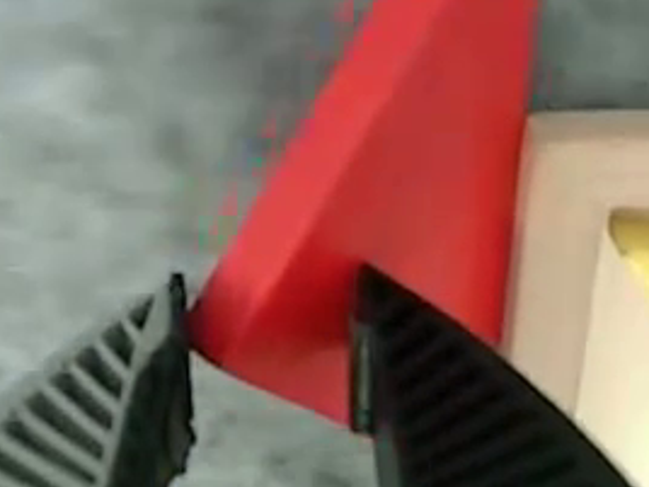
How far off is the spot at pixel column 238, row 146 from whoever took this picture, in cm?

13.9

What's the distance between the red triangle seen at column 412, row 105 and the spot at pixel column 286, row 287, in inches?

1.0

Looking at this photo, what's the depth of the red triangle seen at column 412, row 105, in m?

0.120

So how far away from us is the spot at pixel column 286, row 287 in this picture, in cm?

11.6

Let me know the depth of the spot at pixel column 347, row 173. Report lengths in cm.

11.6

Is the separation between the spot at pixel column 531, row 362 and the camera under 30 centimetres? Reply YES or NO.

YES

